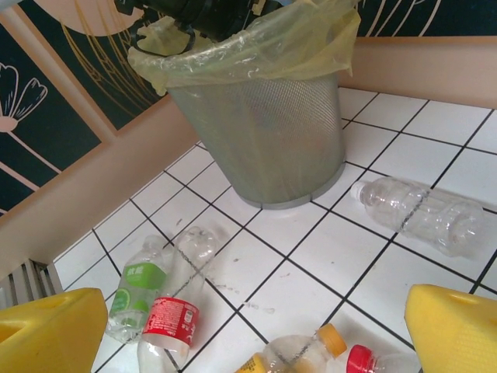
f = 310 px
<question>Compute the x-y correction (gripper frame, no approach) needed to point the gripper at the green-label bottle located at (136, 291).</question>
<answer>Left: 158 millimetres, then down: 243 millimetres.</answer>
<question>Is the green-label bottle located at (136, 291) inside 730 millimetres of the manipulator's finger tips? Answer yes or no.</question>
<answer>Yes.</answer>
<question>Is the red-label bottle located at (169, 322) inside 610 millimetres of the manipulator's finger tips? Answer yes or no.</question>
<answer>Yes.</answer>
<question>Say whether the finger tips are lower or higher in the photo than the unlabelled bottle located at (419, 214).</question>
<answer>Lower.</answer>
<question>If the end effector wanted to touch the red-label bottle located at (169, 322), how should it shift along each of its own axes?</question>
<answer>Left: 97 millimetres, then down: 234 millimetres, then forward: 188 millimetres.</answer>
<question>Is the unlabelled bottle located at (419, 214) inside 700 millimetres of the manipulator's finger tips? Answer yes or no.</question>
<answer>Yes.</answer>
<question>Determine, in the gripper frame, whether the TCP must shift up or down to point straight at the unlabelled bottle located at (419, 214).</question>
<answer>Down.</answer>
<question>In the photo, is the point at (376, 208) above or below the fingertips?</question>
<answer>Above.</answer>
